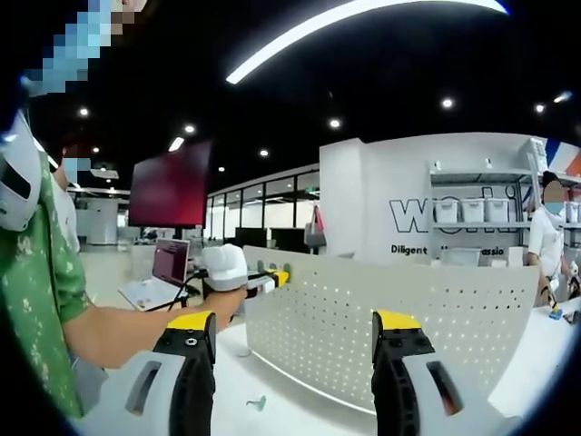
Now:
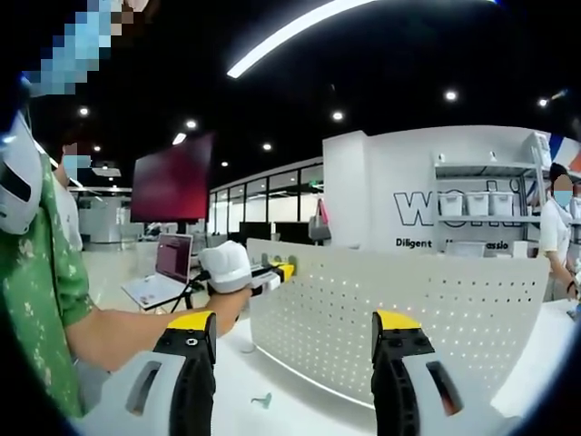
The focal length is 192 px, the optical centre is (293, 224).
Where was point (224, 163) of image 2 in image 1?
[221, 169]
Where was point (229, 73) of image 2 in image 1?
[228, 78]
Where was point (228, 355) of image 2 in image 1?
[224, 359]
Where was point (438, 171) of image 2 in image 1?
[433, 178]
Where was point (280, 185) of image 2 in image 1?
[277, 191]
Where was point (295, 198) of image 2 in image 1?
[291, 204]
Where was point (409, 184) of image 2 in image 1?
[405, 192]
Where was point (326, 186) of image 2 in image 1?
[322, 193]
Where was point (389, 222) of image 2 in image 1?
[385, 229]
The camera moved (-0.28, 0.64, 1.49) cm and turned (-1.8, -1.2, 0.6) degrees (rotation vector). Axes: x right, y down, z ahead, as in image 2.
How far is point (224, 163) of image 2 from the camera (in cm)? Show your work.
Same point in image 1: (221, 169)
Lens distortion: too large to triangulate
Depth by eye ~ 477.7 cm
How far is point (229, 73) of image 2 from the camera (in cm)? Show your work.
Same point in image 1: (228, 78)
Lens distortion: too large to triangulate
Depth by eye ~ 127.8 cm
